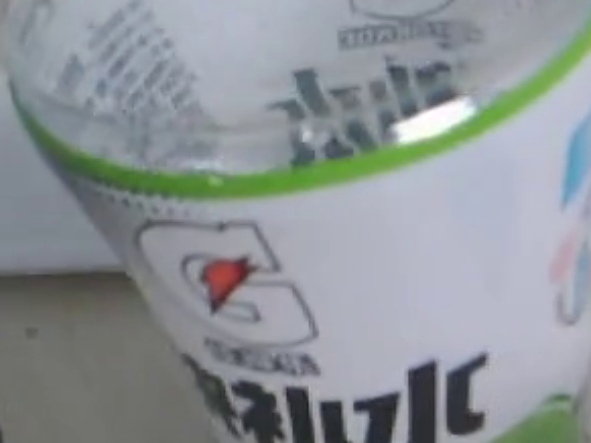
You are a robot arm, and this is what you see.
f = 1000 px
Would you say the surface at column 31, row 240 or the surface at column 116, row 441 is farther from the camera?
the surface at column 31, row 240
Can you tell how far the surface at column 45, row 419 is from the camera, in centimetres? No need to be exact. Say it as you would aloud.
twenty-nine centimetres
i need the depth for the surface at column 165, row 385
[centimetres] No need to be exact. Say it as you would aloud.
twenty-nine centimetres
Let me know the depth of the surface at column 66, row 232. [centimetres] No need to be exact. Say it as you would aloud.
thirty-three centimetres
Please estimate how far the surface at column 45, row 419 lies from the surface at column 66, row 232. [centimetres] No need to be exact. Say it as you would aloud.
seven centimetres
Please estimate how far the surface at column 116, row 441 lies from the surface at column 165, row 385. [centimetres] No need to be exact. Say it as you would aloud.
two centimetres
